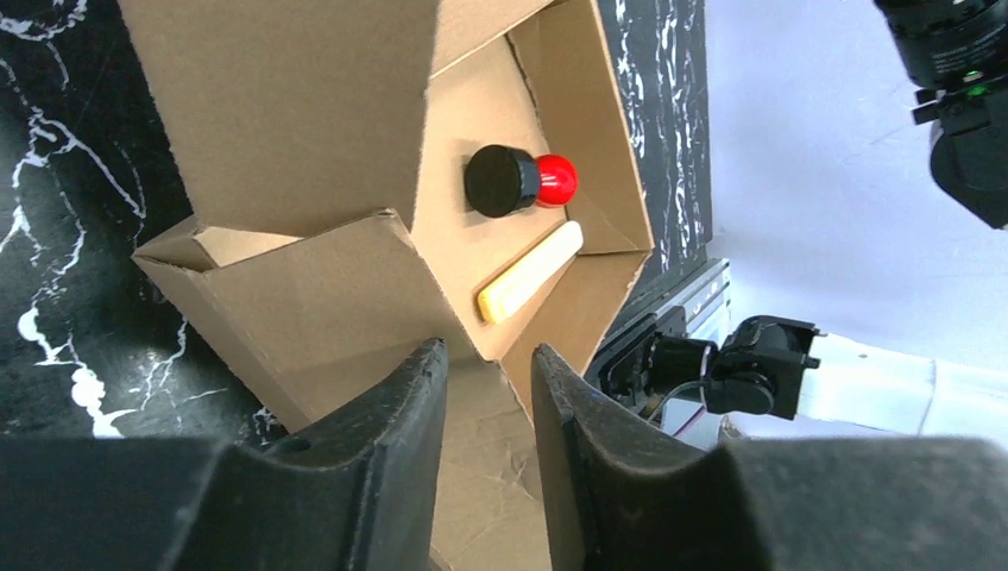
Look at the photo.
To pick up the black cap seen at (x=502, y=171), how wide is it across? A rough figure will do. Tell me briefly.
The black cap seen at (x=502, y=171): about 4 centimetres.
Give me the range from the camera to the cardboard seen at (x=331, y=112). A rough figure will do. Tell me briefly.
Estimated at 11 centimetres.
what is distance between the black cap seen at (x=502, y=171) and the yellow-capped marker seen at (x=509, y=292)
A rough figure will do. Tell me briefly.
~7 centimetres
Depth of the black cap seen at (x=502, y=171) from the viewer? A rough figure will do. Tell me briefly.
Roughly 29 centimetres.
